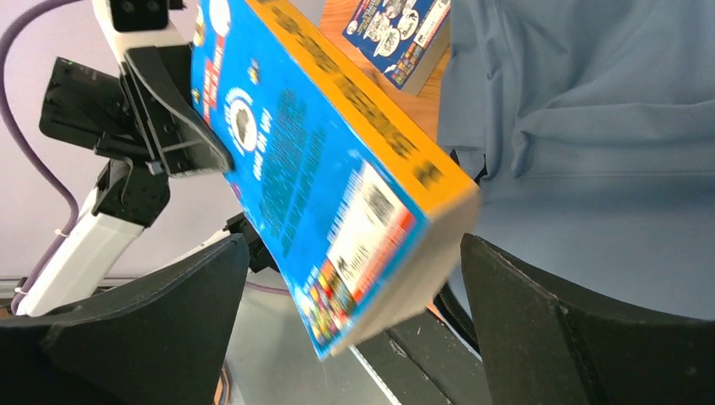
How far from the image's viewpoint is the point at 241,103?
20.6 cm

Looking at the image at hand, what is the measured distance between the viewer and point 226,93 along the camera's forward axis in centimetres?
21.8

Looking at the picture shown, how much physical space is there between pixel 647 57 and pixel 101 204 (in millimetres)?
487

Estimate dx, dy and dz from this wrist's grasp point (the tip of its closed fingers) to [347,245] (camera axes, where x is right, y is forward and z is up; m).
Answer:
(0.003, 0.012, -0.002)

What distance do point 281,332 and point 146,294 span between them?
25.06 inches

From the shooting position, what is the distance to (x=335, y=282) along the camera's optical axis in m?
0.179

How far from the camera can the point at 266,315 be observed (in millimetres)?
731

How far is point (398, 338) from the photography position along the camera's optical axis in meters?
0.445

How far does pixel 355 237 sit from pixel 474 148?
0.249m

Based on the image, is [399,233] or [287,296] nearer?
[399,233]

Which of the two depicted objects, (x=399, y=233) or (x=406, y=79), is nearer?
(x=399, y=233)

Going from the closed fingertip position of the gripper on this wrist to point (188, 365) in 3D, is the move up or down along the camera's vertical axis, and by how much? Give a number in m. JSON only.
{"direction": "down", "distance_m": 0.027}

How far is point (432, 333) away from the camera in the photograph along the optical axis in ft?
1.342

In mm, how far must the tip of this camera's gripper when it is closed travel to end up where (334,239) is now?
20

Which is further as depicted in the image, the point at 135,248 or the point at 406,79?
the point at 135,248

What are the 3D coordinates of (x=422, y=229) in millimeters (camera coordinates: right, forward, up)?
(24, 125, -10)

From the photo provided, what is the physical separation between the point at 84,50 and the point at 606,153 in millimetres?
722

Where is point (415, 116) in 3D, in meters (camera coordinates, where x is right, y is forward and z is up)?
(0.080, 0.474, 0.110)

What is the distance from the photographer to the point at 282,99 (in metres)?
0.170

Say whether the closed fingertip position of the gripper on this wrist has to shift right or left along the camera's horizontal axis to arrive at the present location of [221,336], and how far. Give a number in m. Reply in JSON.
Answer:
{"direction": "left", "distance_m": 0.039}

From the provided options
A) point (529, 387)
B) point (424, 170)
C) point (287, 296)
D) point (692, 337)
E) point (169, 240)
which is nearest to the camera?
point (692, 337)

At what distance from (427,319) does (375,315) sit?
0.269m

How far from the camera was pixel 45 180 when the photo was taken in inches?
23.91

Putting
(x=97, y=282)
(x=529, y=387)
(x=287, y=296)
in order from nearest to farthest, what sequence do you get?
(x=529, y=387) → (x=97, y=282) → (x=287, y=296)

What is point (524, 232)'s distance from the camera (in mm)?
286

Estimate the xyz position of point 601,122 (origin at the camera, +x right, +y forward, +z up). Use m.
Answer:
(0.173, 0.250, 0.054)

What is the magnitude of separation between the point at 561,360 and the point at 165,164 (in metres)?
0.295
